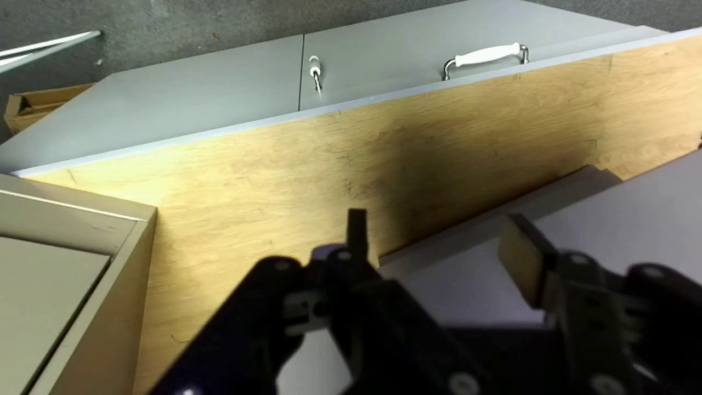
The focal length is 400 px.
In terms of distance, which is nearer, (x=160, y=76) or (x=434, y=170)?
(x=434, y=170)

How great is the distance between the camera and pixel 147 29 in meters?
1.185

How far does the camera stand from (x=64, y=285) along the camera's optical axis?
39.9cm

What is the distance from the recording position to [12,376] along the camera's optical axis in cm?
31.9

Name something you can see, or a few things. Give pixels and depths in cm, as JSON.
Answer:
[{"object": "beige filing cabinet", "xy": [49, 308], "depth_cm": 37.5}, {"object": "wooden countertop", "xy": [263, 175], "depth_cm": 55.2}]

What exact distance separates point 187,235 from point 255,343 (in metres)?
0.543

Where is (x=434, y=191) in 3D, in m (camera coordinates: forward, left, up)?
(0.597, -0.121, 0.010)

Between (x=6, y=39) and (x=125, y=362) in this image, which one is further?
(x=6, y=39)

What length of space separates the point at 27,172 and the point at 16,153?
129 mm

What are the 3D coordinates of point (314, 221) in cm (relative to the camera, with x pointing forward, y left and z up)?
(59.8, 5.8, -3.4)

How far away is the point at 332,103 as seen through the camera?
589 millimetres

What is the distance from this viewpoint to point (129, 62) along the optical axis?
1225 mm

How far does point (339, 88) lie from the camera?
63.6 centimetres

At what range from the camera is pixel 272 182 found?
0.560m

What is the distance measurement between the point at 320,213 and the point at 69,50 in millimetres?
1096

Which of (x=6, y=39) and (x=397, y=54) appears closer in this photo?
(x=397, y=54)

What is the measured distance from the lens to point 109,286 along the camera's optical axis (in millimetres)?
422

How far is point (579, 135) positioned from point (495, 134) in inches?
5.01
